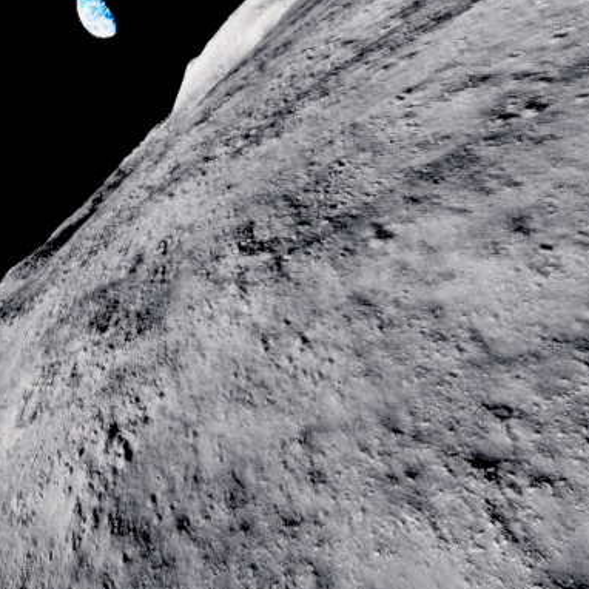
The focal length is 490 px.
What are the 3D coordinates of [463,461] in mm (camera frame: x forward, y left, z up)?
(9160, -3032, -3029)

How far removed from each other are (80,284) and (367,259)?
3683 cm

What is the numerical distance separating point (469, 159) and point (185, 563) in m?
13.6

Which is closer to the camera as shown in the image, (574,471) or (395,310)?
(574,471)

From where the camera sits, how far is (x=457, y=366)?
10634 millimetres

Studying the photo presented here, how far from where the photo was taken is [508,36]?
1889 centimetres

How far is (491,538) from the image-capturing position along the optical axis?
317 inches

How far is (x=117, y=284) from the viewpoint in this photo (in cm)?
3330

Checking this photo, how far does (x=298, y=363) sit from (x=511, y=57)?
13.2 metres

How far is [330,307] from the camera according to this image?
582 inches

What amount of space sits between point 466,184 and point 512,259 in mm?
3830

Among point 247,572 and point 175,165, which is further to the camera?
point 175,165

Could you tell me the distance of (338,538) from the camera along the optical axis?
9.61m

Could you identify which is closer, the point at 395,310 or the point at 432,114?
the point at 395,310

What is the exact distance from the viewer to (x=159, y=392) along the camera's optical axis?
1792cm

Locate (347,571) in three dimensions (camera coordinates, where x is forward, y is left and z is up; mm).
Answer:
(9073, -941, -5027)

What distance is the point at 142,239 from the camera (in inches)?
1478

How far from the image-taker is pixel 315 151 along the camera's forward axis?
2424cm

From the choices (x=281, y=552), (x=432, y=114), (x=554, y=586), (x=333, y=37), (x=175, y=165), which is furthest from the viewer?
(x=175, y=165)

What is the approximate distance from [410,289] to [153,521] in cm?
933

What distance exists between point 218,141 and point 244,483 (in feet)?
121

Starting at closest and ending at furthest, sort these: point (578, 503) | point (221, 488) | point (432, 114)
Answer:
point (578, 503)
point (221, 488)
point (432, 114)

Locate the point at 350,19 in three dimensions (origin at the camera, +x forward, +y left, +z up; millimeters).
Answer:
(39431, -4371, 21909)
